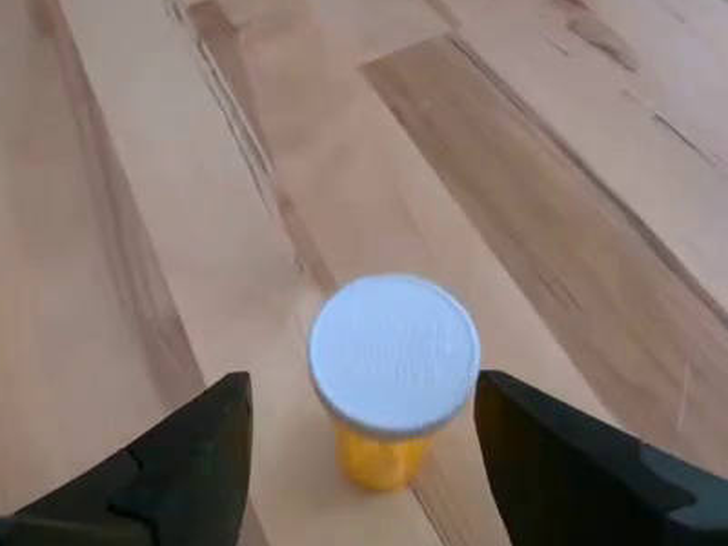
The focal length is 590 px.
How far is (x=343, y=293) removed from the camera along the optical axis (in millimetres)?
97

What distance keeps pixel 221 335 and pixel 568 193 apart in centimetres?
11.1

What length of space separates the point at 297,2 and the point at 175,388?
159 millimetres

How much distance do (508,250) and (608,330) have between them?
34 millimetres

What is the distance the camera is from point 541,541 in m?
0.083

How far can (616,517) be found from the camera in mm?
67

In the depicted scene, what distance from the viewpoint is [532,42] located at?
0.218 metres

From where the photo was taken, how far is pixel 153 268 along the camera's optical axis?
0.170 meters

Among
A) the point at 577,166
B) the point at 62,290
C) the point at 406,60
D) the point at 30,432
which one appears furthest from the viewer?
the point at 406,60

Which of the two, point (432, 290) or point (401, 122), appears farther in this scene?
point (401, 122)

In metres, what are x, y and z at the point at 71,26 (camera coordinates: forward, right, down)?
(0.226, -0.115, -0.097)

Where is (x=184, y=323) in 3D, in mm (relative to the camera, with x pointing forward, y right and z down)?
(161, -50, 14)

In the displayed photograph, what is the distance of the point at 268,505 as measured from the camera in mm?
137

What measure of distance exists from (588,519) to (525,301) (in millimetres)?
97

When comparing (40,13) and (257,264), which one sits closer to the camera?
(257,264)

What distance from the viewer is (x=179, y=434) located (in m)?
0.076

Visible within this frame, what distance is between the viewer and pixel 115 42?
220 millimetres

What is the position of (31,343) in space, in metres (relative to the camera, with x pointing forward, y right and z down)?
(0.158, -0.093, 0.020)

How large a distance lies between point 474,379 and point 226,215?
0.112 metres

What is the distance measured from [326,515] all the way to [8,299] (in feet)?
0.365

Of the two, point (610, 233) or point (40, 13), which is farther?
point (40, 13)

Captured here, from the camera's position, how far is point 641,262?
0.171m

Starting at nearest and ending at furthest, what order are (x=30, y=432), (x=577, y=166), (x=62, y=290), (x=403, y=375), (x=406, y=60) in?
(x=403, y=375)
(x=30, y=432)
(x=62, y=290)
(x=577, y=166)
(x=406, y=60)
